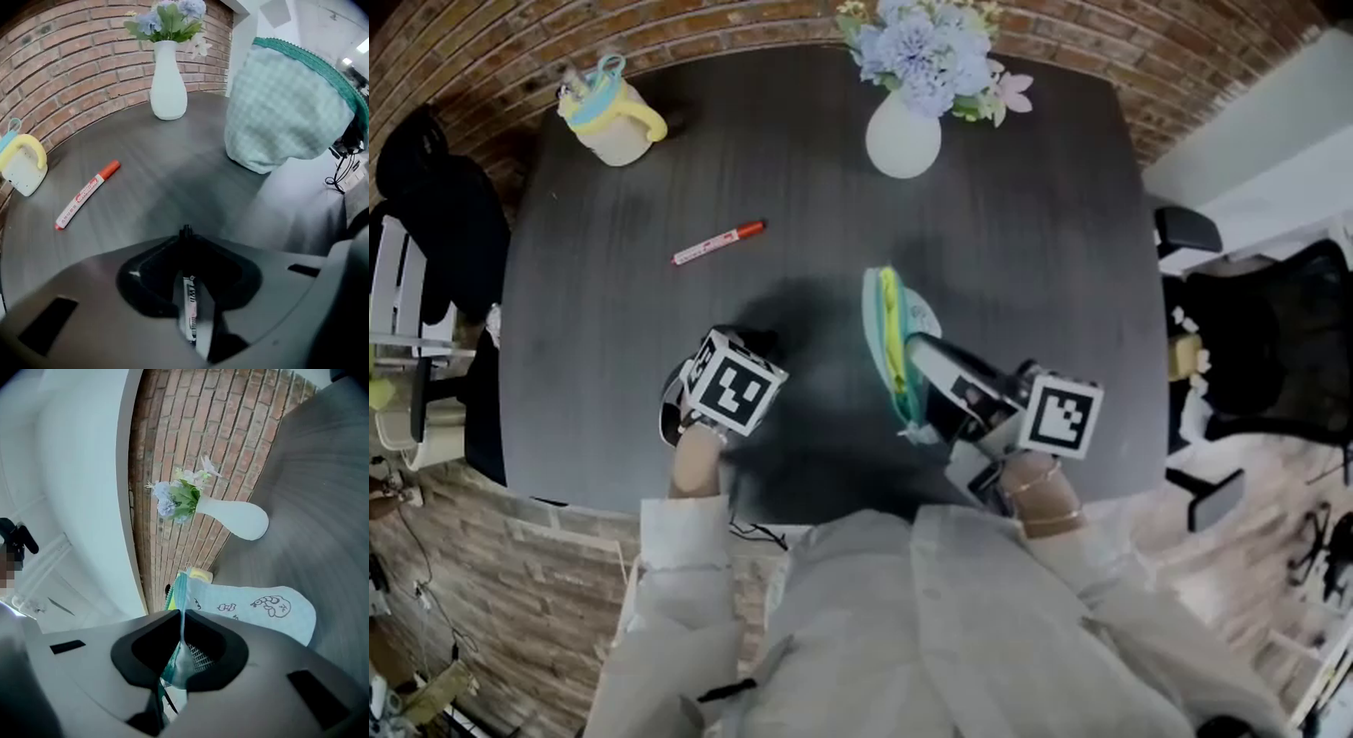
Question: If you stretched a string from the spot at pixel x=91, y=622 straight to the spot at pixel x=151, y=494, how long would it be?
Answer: 170.0 inches.

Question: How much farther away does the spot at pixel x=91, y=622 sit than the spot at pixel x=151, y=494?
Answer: 75.7 inches.

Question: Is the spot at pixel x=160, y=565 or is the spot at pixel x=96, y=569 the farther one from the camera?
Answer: The spot at pixel x=96, y=569.

